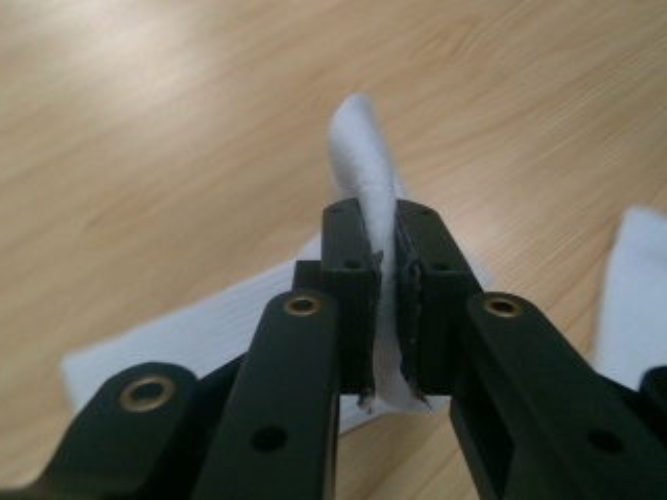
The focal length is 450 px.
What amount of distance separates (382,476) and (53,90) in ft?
0.80

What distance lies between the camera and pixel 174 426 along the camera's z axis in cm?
5.6

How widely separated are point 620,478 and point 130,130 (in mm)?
239

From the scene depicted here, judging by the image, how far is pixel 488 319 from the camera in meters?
0.07

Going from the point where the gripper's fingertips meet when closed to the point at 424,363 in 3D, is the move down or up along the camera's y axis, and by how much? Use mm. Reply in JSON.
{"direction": "down", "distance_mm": 20}

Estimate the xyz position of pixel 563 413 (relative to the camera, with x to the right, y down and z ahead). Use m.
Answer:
(0.028, 0.020, 0.055)

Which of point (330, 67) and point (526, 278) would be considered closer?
point (526, 278)

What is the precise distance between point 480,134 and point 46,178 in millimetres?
212

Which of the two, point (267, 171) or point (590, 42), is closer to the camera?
point (267, 171)

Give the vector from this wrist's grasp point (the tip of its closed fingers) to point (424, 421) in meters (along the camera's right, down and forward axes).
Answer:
(0.021, 0.062, 0.055)

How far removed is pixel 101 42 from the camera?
0.26 metres

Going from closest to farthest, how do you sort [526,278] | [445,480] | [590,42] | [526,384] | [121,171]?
[526,384] → [445,480] → [526,278] → [121,171] → [590,42]

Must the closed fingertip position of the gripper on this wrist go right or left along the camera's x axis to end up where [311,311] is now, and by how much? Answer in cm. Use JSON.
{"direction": "left", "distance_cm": 1.7}

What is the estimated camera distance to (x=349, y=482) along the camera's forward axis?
156 mm

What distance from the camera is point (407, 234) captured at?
0.330 feet

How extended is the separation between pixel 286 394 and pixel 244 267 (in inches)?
5.44

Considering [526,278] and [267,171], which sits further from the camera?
[267,171]

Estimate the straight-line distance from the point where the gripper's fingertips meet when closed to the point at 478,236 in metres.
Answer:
0.11

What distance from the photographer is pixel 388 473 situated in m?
0.16

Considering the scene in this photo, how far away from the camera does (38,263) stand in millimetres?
193

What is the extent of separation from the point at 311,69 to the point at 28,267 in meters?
0.17

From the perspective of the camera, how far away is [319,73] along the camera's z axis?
250 mm

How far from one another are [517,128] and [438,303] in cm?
18.5

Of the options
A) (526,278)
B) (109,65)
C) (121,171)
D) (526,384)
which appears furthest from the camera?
(109,65)

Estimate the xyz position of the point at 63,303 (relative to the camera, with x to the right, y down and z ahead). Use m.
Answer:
(-0.109, 0.021, 0.185)

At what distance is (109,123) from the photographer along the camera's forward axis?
0.753ft

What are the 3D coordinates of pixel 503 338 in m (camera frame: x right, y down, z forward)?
(0.026, 0.014, 0.069)
